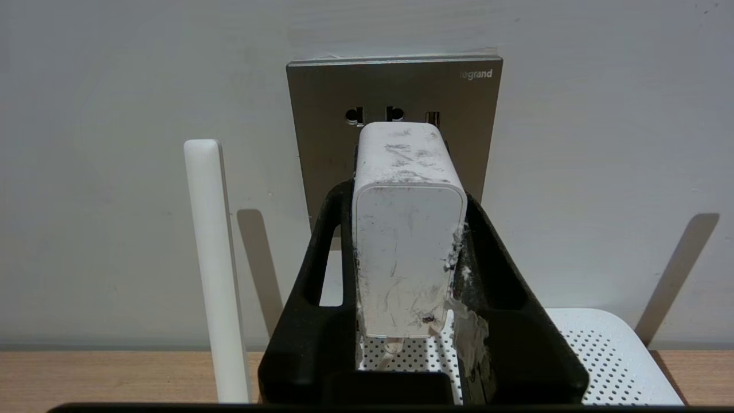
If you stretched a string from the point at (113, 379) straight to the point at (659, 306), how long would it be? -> 352 mm.
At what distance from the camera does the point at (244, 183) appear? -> 190 mm.
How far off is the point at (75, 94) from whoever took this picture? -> 167 mm.
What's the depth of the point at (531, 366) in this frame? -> 66 mm.
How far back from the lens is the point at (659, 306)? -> 233 mm.
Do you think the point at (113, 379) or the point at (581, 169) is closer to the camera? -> The point at (581, 169).
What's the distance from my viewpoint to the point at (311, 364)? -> 67 mm.
